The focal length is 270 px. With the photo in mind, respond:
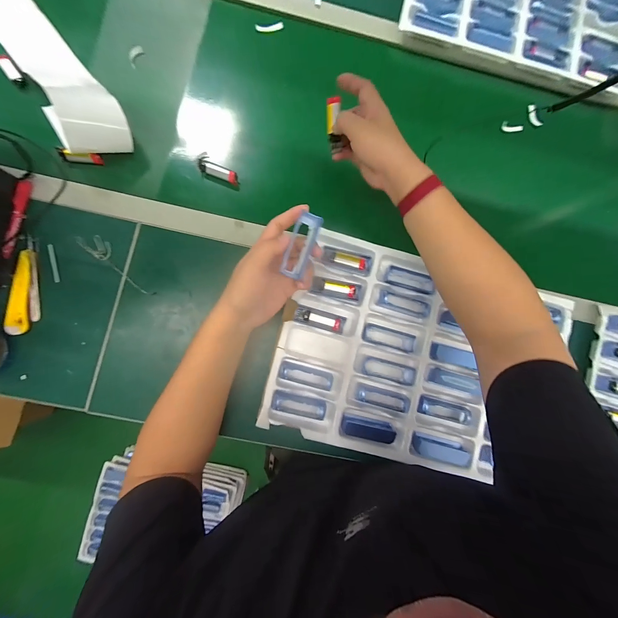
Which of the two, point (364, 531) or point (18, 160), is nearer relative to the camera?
point (364, 531)

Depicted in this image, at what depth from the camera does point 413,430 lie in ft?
1.40

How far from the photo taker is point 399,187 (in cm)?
34.8

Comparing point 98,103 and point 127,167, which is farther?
point 127,167

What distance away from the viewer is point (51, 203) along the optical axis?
0.43 meters

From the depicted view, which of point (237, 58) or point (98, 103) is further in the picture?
point (237, 58)

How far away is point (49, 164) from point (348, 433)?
62.3cm

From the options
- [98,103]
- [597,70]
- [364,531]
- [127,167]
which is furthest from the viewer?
[597,70]

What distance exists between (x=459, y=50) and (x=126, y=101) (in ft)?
1.97

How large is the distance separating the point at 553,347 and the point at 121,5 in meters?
0.83

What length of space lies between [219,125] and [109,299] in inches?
14.49

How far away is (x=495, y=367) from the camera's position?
1.019ft

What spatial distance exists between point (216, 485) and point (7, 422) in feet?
2.37

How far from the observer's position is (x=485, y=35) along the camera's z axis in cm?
50.6

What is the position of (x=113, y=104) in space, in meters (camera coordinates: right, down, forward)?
(-0.291, -0.305, 0.404)

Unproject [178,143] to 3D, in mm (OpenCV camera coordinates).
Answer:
(-229, -291, 477)

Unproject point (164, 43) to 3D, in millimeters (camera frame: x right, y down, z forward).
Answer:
(-254, -466, 475)

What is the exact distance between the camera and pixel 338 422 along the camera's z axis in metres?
0.41

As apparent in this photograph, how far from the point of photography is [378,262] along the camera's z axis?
43.7 centimetres

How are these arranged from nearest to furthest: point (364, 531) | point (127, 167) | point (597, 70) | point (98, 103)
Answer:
point (364, 531), point (98, 103), point (127, 167), point (597, 70)

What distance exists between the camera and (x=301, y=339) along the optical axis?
0.46m

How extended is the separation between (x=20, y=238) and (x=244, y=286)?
0.39m

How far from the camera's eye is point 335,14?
0.51 metres
